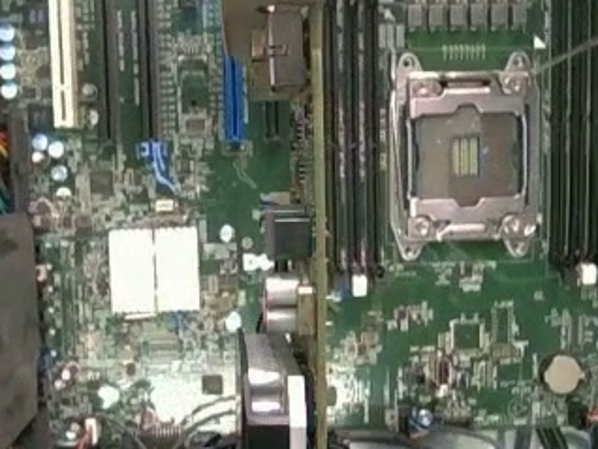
The gpu located at (275,425) lies at a distance from the spot at (183,89) of about 26.5 cm.
The distance separating the spot at (32,333) and the spot at (125,205) is roughly 7.7 cm.
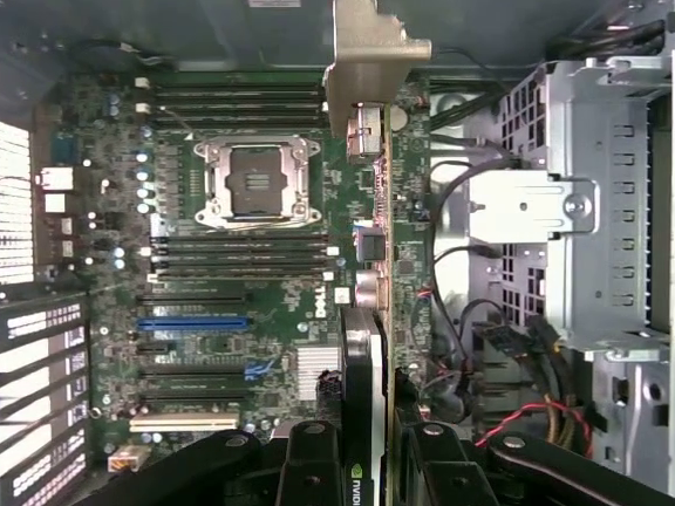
The spot at (584,52) lies at a distance from the spot at (553,262) of about 14.0 cm.
The distance separating the gpu located at (365,368) and the spot at (68,430) is roughly 32.9 cm.
